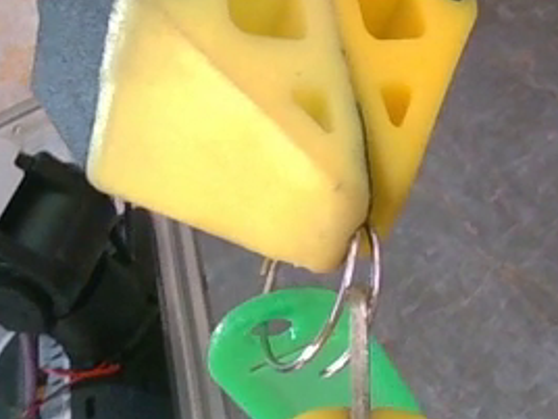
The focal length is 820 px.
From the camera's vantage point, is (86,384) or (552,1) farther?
(552,1)

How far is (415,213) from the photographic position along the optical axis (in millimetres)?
536

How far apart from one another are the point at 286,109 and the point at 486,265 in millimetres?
419

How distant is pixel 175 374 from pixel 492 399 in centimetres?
20.6

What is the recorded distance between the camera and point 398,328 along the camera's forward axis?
0.49 meters

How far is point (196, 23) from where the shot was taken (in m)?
0.09

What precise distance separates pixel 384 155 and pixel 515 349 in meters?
0.38

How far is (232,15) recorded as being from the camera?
9.9cm

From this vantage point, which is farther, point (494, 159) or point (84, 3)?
point (494, 159)

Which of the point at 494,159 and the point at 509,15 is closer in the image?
the point at 494,159

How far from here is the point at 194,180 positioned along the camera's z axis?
0.10m

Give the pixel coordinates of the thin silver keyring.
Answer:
(354,269)

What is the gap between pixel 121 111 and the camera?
0.325 feet

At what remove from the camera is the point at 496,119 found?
55.5 cm

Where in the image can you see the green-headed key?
[292, 351]

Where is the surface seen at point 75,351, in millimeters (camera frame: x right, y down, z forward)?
(-125, 87, 531)

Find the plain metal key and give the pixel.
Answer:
(354, 382)

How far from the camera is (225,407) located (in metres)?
0.51

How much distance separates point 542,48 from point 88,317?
0.36 metres

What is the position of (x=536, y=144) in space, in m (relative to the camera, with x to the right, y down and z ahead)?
(0.172, -0.043, 0.528)
